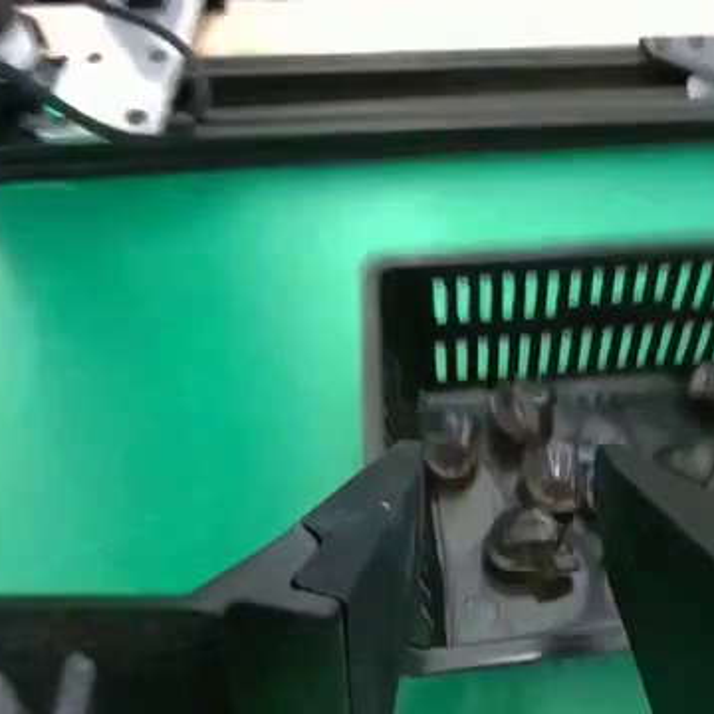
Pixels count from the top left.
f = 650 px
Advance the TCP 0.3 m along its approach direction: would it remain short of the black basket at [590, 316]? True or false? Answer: False.
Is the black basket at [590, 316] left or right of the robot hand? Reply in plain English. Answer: To bring the tool in line with the black basket at [590, 316], nudge it right.
